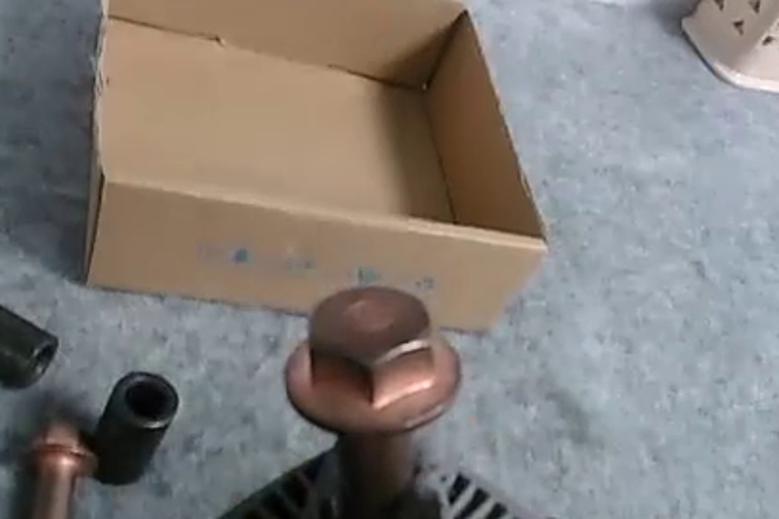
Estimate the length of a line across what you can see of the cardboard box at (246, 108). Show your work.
True span: about 15.8 cm
Opposite edges: (97, 93), (509, 137)
Apparent span = sqrt((509 - 97)^2 + (137 - 93)^2) = 414 px
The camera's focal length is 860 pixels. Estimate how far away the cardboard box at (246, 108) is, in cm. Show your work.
Depth = focal length * true span / apparent span = 860 * 15.8 / 414 = 32.8 cm
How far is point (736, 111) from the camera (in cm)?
51.9
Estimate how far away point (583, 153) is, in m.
0.427
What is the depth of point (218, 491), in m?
0.245
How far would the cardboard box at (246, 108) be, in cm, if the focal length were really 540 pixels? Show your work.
Depth = focal length * true span / apparent span = 540 * 15.8 / 414 = 20.6 cm
